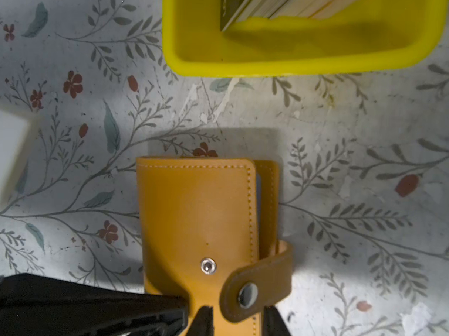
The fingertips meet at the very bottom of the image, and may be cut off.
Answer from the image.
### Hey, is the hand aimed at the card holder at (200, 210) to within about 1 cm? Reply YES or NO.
NO

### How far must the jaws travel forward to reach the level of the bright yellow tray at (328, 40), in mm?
70

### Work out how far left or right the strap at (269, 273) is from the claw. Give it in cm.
1.4 right

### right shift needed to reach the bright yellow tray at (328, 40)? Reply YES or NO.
YES

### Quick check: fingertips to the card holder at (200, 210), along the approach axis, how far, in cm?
4.4

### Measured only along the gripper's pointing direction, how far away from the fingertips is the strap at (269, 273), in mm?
17

